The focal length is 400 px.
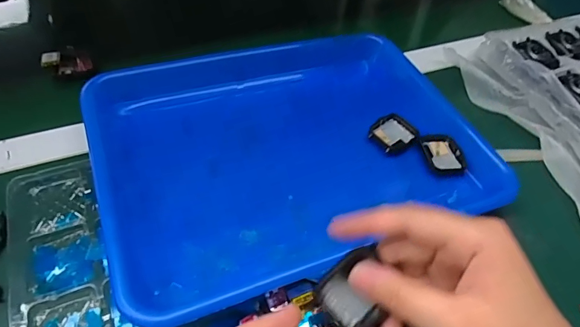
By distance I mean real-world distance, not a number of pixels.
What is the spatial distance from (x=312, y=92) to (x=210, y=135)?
12.2cm

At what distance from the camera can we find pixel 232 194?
12.82 inches

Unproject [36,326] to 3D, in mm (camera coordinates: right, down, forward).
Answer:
(-172, 110, 267)

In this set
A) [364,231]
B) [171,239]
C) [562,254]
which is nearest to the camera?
[364,231]

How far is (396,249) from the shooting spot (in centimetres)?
22.4

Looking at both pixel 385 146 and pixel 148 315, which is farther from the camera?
pixel 385 146

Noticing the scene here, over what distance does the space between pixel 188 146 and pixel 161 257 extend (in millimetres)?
109

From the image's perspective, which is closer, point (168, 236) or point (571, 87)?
point (168, 236)

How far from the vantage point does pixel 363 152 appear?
0.36 m

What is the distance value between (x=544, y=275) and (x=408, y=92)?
206mm

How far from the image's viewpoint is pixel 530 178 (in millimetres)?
368

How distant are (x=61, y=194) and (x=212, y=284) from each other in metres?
0.16

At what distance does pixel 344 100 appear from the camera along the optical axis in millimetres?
405

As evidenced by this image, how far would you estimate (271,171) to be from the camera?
34.3 cm

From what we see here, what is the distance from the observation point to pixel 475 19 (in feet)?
2.95

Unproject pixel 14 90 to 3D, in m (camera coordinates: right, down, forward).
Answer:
(-0.797, -0.210, 1.152)

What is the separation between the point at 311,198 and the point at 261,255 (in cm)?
6.5

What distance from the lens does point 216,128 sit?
0.37m

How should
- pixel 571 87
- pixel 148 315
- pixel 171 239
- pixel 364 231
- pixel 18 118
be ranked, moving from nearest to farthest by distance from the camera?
pixel 364 231 → pixel 148 315 → pixel 171 239 → pixel 571 87 → pixel 18 118

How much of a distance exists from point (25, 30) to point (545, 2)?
1.28 meters

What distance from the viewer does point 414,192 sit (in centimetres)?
34.2

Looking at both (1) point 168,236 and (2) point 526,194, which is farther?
(2) point 526,194

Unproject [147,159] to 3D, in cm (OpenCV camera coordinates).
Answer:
(-11.7, -0.3, 32.6)
